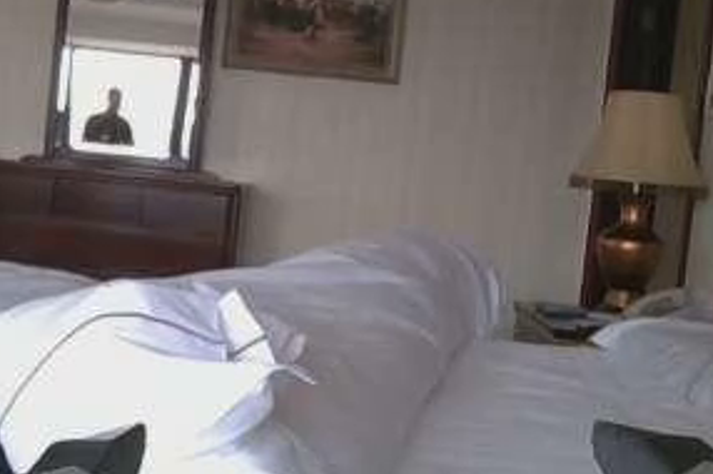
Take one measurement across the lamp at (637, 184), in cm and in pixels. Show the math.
Actual size ≈ 55.1 cm
Endpoints: (614, 94), (657, 260)
Size in the image = √((657 - 614)² + (260 - 94)²) = 171 px
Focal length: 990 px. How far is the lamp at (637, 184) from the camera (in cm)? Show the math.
Distance from the camera = focal length × actual size / size in the image = 990 × 55.1 / 171 = 319.0 cm
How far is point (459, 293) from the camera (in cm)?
237.7
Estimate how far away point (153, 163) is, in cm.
442.7
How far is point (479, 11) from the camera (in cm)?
444.8
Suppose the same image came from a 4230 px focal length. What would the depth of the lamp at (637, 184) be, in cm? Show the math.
Distance from the camera = focal length × actual size / size in the image = 4230 × 55.1 / 171 = 1363.0 cm
